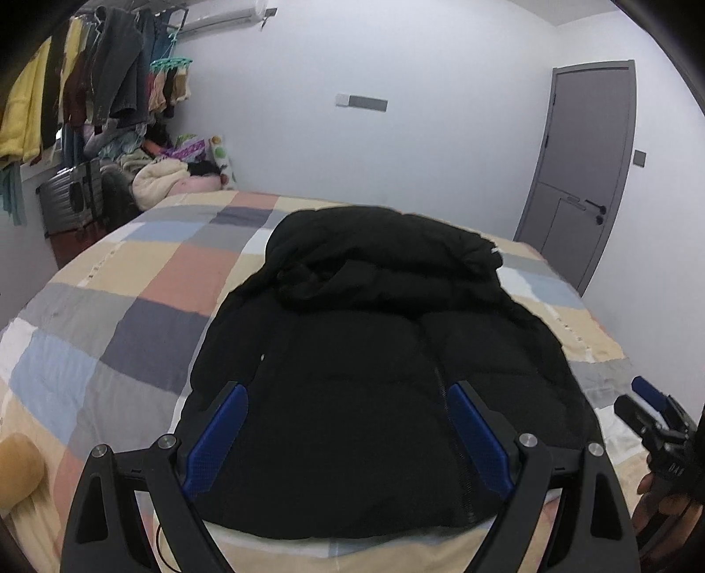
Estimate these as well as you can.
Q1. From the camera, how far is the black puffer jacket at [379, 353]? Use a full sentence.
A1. Along the camera's viewing axis, the black puffer jacket at [379, 353] is 326 millimetres out.

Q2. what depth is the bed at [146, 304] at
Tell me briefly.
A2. The depth of the bed at [146, 304] is 396 millimetres.

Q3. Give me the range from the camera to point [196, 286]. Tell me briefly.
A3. By my estimate, point [196, 286] is 462 millimetres from the camera.

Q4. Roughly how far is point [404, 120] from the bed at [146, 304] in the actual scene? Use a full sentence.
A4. The straight-line distance between point [404, 120] and the bed at [146, 304] is 1807 millimetres.

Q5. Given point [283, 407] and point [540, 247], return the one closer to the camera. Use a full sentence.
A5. In the comparison between point [283, 407] and point [540, 247], the closer to the camera is point [283, 407].

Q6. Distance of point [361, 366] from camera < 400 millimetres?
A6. yep

